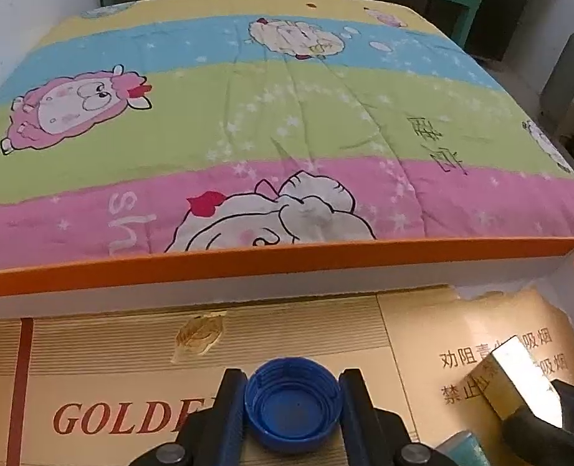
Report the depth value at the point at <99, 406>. 112 millimeters
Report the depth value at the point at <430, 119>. 257 millimeters
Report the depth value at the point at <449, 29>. 1618 millimeters
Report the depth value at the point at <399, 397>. 126 millimeters
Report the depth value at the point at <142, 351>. 128 millimeters
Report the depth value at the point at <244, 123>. 226 millimeters
